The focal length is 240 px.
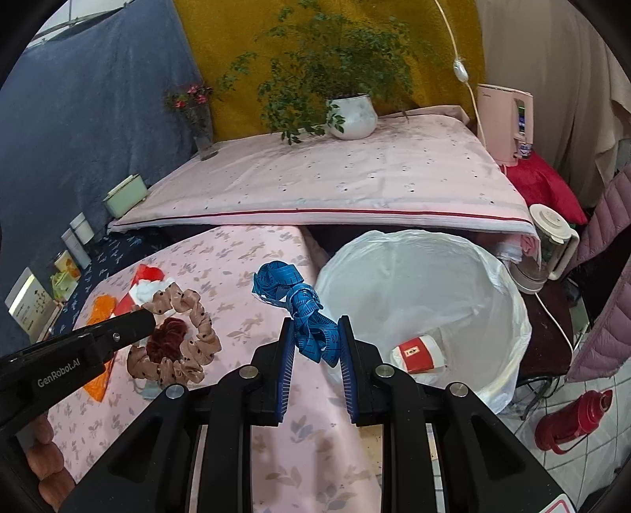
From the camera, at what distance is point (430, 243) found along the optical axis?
1.039 ft

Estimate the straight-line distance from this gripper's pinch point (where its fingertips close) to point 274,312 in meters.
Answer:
0.18

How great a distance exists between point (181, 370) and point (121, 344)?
4.3 cm

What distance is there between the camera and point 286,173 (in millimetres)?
561

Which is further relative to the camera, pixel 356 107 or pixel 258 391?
pixel 356 107

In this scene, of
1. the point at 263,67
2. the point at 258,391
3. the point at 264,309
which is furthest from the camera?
the point at 263,67

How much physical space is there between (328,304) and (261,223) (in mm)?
264

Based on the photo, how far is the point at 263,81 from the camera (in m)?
0.81

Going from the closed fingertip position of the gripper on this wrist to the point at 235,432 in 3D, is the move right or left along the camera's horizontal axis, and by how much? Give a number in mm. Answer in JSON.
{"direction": "left", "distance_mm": 22}

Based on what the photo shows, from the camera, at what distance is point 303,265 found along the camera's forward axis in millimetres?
361

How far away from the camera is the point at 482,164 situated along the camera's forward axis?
421 mm

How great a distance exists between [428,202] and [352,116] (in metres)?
0.43

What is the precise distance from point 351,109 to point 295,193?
0.37 m

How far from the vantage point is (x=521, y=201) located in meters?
0.30

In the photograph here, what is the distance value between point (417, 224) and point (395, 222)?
1.39 inches

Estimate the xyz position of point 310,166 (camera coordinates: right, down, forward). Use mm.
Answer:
(-16, -239, 560)

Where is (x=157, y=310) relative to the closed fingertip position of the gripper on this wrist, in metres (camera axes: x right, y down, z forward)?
(-0.111, -0.006, 0.011)

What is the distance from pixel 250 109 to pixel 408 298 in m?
1.08

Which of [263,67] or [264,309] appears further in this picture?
[263,67]

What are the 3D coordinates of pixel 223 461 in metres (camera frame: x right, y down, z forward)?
(-0.022, 0.045, 0.040)

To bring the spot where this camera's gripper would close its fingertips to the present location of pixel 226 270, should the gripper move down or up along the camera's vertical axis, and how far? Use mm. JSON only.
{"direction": "up", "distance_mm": 28}

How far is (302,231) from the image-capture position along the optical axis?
1.453 feet

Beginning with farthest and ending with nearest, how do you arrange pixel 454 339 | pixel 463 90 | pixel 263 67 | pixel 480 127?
pixel 263 67 > pixel 463 90 > pixel 480 127 > pixel 454 339

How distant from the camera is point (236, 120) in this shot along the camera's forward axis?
1025 mm

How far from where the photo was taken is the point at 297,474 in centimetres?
15.5

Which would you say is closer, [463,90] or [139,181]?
[463,90]

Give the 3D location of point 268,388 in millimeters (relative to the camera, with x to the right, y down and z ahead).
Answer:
(-16, 40, 71)
